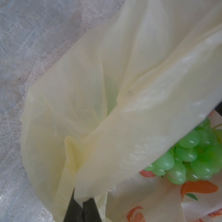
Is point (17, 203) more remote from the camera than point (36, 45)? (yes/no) no
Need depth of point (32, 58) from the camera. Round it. 12 cm
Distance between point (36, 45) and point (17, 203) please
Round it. 15 cm
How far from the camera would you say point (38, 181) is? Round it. 11 cm
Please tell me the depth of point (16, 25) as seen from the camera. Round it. 11 cm
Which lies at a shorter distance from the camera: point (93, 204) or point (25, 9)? point (93, 204)
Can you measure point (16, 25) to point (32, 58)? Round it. 4 cm
